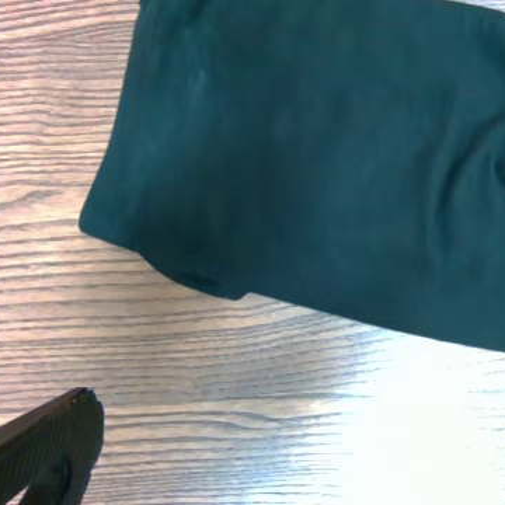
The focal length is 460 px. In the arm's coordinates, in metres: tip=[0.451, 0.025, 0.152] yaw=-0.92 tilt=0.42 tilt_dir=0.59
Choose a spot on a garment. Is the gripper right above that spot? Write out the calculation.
Garment: at (393, 163)
Going straight down, the gripper lands at: (312, 304)
Error right in the image ≈ 0.043 m
Error up in the image ≈ 0.078 m
Image right, in the arm's axes = (cos(yaw), sin(yaw)) = (cos(-0.92), sin(-0.92)) = (0.606, -0.796)
Image up, in the arm's axes = (-sin(yaw), cos(yaw)) = (0.796, 0.606)
Move = error right * image right + error up * image up = 0.043 * (0.606, -0.796) + 0.078 * (0.796, 0.606) = (0.088, 0.013) m
Target = tip + move = (0.451, 0.025) + (0.088, 0.013) = (0.539, 0.038) m
Distance to move = sqrt(0.088^2 + 0.013^2) = 0.089 m
Lined up (within 0.02 m)? 0.089 >= 0.02, so no
